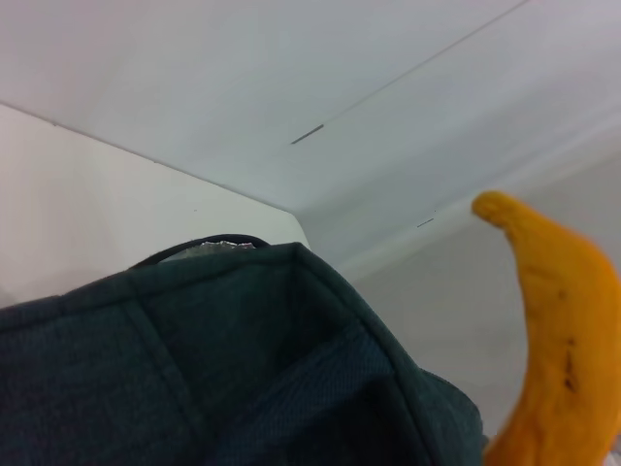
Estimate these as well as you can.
dist pixel <367, 41> to pixel <267, 55>, in m? -> about 0.099 metres
How much more remote from the camera is pixel <431, 142> than pixel <256, 29>, in m? -> about 0.396 metres
Between pixel <227, 194> and pixel <452, 27>, which is nearer the lens? -> pixel <452, 27>
